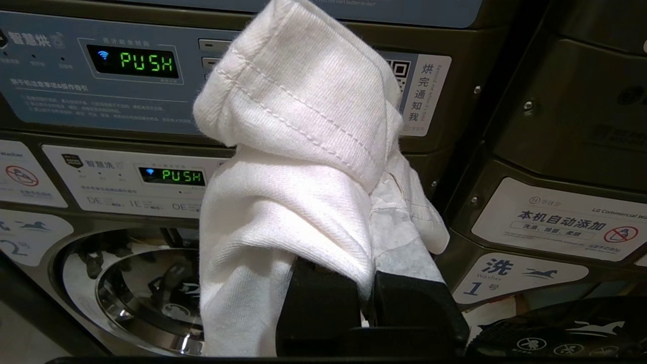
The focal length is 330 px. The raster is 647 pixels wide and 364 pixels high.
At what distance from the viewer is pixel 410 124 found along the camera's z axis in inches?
12.76

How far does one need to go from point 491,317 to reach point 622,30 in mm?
480

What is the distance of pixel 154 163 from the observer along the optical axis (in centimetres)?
35.1

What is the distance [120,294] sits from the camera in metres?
0.605

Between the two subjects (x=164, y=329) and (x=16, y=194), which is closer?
(x=16, y=194)

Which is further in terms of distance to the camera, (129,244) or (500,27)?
(129,244)

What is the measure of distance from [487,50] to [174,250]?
1.599ft

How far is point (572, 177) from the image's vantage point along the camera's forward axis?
339 mm

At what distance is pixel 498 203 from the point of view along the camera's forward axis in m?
0.390

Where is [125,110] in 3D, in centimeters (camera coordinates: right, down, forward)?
(-18.3, -6.5, 30.4)

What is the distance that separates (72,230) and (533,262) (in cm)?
63.3

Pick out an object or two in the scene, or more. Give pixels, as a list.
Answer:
- white knitted garment (293, 126)

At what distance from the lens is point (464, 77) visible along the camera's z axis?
29.6 cm

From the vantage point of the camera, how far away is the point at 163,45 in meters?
0.260

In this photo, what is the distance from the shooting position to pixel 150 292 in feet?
1.984

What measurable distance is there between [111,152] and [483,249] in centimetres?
46.9

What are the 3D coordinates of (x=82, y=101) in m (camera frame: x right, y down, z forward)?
(-0.219, -0.073, 0.299)

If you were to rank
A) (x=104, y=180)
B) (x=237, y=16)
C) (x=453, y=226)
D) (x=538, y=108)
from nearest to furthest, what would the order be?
(x=237, y=16), (x=538, y=108), (x=104, y=180), (x=453, y=226)
